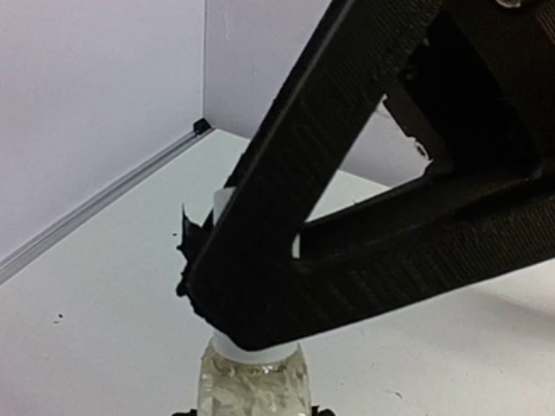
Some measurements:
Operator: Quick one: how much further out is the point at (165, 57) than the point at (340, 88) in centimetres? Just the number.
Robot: 65.9
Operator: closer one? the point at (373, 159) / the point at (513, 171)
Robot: point at (513, 171)
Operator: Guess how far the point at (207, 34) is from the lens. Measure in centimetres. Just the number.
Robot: 79.0
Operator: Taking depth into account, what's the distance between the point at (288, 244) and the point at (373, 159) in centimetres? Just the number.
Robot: 70.4
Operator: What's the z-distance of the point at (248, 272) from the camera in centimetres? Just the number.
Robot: 6.9
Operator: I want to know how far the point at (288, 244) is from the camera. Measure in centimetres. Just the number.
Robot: 6.8
